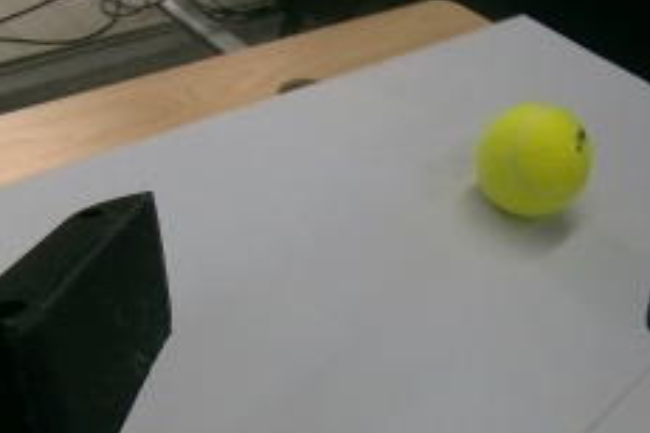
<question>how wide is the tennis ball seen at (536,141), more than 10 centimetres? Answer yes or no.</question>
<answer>No</answer>
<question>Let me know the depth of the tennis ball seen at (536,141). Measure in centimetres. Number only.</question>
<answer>33.6</answer>
